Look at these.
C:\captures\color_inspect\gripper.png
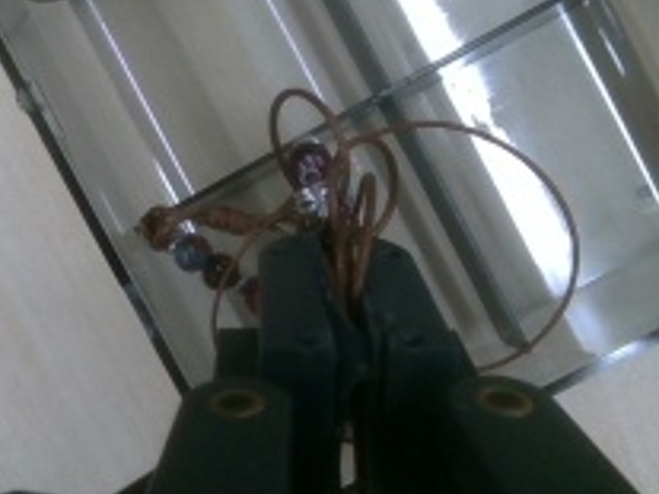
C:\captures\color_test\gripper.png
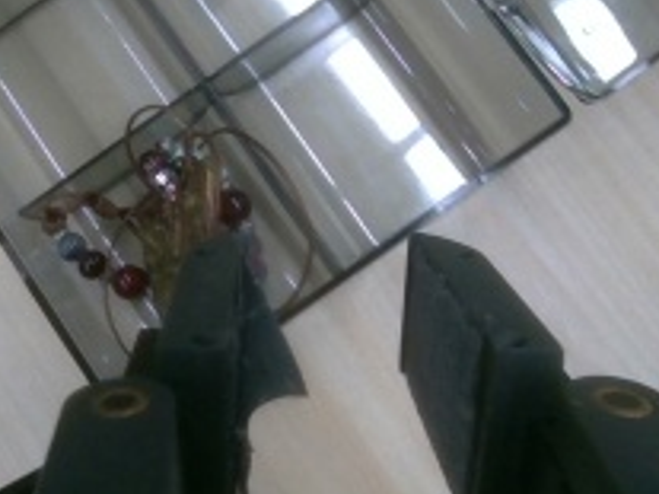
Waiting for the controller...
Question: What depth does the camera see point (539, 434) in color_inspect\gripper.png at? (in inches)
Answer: 2.7 inches.

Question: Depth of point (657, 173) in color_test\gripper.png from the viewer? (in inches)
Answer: 8.1 inches.

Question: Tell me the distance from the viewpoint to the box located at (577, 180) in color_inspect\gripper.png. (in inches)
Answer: 6.6 inches.

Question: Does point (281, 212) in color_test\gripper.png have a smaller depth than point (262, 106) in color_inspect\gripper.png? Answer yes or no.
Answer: No.

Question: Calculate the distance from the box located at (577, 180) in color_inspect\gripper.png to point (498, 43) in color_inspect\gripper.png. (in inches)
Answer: 1.5 inches.

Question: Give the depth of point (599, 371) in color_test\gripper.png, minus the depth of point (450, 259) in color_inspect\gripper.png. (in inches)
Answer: 1.3 inches.

